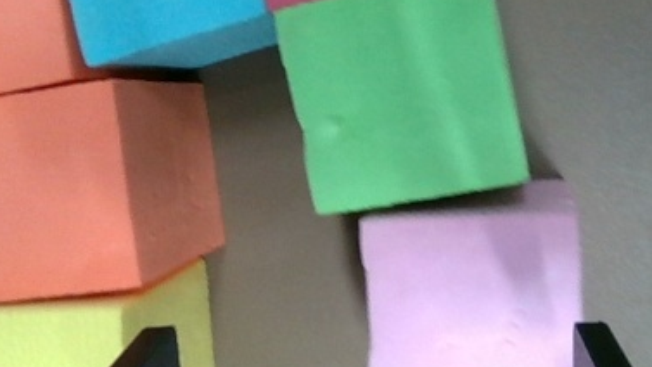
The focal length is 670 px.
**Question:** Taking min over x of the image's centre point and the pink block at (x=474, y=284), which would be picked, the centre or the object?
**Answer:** The centre

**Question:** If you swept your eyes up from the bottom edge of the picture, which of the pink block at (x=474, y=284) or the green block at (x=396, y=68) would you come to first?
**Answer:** The pink block

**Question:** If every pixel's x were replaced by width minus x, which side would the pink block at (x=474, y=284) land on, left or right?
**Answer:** Left

